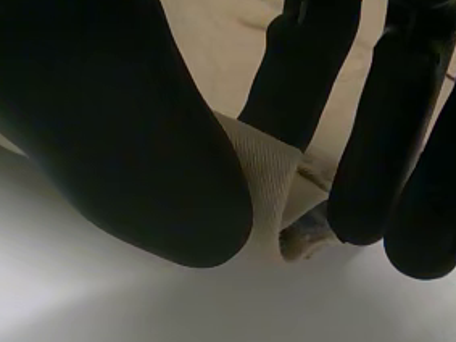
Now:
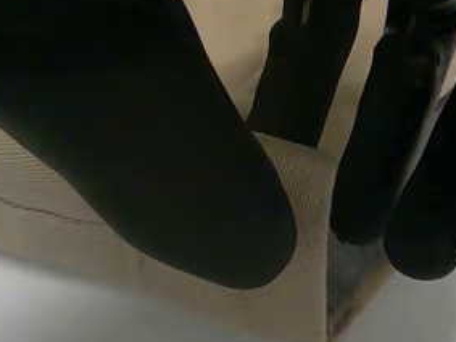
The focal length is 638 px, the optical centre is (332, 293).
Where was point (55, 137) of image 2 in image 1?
on the gripper
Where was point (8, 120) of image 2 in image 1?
on the gripper
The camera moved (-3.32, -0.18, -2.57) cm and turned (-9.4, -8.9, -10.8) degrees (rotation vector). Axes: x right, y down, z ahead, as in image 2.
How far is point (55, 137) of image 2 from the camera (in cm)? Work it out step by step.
In image 1: it moves with the camera, so can't triangulate
Depth ≈ 6.7 cm
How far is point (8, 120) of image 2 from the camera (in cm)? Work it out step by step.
In image 1: it moves with the camera, so can't triangulate
Depth ≈ 6.5 cm
